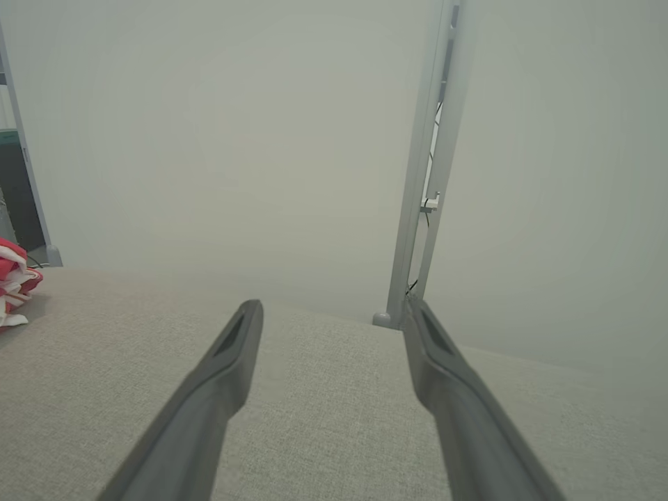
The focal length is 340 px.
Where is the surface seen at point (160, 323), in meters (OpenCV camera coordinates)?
(-0.198, 0.084, 0.385)

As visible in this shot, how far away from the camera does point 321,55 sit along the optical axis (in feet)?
1.887

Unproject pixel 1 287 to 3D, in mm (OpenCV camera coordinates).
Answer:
(-339, 38, 332)

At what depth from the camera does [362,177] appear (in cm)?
62.7

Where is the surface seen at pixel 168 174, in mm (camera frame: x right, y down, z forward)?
(-358, -164, 729)

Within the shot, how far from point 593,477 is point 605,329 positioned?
16.96 inches

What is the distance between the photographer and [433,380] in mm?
80

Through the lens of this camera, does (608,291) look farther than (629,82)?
Yes

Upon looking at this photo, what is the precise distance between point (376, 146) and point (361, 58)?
0.144 meters

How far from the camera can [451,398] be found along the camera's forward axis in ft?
0.237

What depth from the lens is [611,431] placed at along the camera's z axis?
293mm

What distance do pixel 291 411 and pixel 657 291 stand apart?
609 mm

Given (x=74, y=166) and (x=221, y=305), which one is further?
(x=74, y=166)

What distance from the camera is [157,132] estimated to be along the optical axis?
0.701 m

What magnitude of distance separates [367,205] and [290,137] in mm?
192

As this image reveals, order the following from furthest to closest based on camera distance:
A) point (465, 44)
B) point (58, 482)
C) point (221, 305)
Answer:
1. point (465, 44)
2. point (221, 305)
3. point (58, 482)

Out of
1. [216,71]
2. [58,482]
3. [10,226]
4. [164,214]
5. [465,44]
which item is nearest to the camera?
[58,482]

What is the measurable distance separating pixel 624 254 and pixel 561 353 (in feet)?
0.664

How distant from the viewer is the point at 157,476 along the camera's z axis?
5.5 centimetres

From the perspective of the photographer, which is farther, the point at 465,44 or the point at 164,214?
the point at 164,214

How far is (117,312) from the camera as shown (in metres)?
0.400

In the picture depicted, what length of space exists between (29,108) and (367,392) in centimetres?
98.6

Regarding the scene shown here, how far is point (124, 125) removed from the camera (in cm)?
71.4
